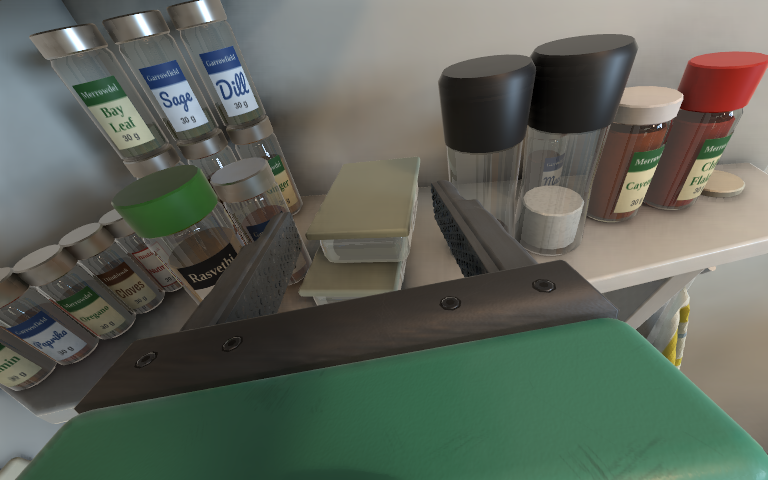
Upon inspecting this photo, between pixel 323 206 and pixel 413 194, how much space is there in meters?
0.061

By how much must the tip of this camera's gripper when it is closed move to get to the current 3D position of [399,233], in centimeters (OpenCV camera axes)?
(2.0, 1.1, -1.0)

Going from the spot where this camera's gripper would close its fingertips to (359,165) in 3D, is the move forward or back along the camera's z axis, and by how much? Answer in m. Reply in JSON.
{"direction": "forward", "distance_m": 0.063}

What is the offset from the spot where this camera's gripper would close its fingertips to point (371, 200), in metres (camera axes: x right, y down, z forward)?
(0.004, -0.011, 0.018)

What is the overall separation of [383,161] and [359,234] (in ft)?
0.294

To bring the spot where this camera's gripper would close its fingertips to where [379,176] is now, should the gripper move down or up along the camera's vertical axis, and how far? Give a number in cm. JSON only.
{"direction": "up", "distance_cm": 3.2}

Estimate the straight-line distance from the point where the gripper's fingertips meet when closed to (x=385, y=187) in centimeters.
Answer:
3.8

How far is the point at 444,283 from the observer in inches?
2.97

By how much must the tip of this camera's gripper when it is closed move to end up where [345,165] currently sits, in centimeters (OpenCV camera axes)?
(-2.0, -4.6, 6.8)

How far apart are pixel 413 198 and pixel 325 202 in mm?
60

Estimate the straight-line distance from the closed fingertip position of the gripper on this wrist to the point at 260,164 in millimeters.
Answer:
80

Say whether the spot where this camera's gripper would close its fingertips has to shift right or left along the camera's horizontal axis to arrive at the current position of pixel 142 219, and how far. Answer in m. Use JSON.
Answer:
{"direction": "left", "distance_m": 0.105}

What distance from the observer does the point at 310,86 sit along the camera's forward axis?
28.3 centimetres

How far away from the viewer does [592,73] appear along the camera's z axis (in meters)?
0.146

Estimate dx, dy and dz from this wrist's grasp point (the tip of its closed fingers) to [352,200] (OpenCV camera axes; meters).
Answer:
(-0.009, -0.012, 0.023)

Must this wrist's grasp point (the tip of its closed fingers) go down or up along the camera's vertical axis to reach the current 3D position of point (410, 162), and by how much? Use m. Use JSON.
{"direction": "up", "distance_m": 0.044}

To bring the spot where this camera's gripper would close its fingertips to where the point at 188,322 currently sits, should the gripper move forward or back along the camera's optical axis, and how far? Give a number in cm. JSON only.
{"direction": "back", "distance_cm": 8.5}

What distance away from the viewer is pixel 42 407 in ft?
0.660

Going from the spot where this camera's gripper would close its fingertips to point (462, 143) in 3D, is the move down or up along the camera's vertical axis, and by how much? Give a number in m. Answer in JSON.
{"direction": "up", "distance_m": 0.038}

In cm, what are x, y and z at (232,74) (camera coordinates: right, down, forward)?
(-12.0, -13.1, 24.5)
